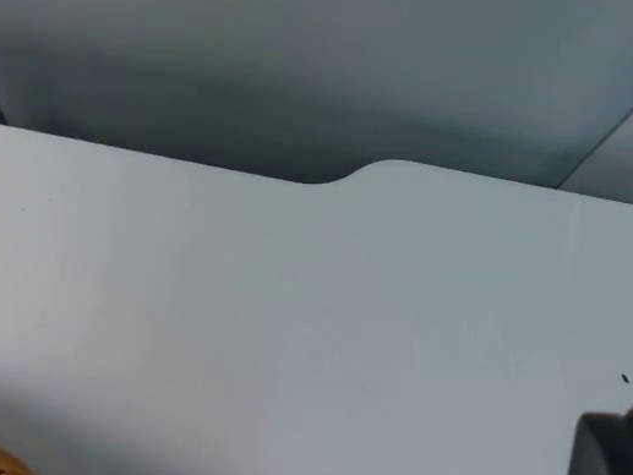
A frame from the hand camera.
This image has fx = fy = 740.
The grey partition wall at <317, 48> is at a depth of 435 mm.
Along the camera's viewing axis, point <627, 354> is 448 mm out.
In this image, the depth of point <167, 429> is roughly 404 mm.
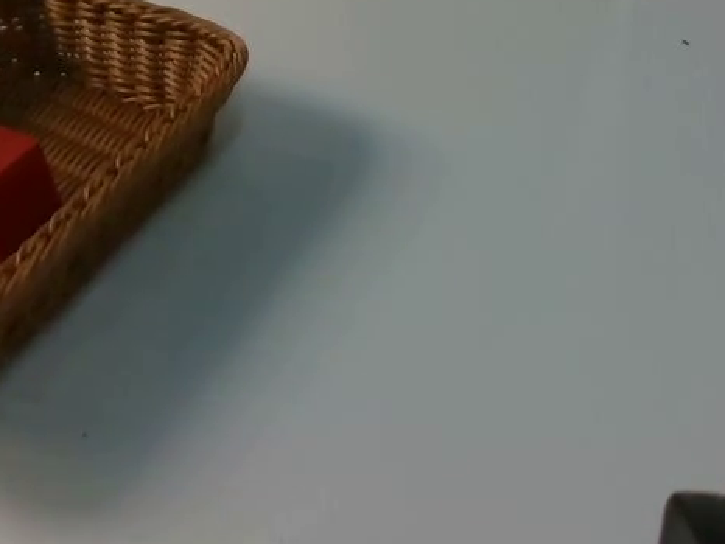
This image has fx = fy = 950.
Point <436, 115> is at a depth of 622 mm.
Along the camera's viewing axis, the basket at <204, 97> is 542 mm out.
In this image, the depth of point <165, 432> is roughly 454 mm.
